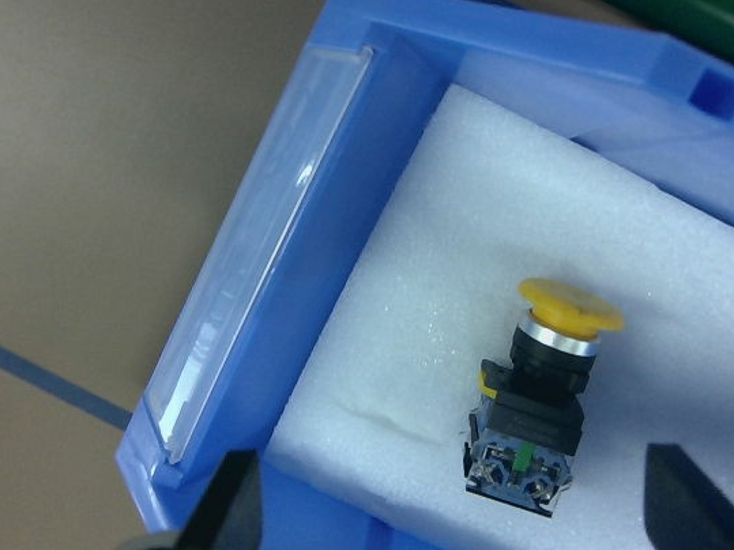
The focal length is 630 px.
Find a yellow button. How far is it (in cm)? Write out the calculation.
Location: (563, 308)
Edges: (521, 291), (617, 330)
Size in the image = sqrt((617 - 521)^2 + (330 - 291)^2) = 104 px
Actual size: about 3.4 cm
Depth = focal length * actual size / size in the image = 630 * 3.4 / 104 = 20.6 cm
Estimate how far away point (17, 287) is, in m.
0.289
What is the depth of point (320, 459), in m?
0.259
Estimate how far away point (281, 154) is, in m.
0.222
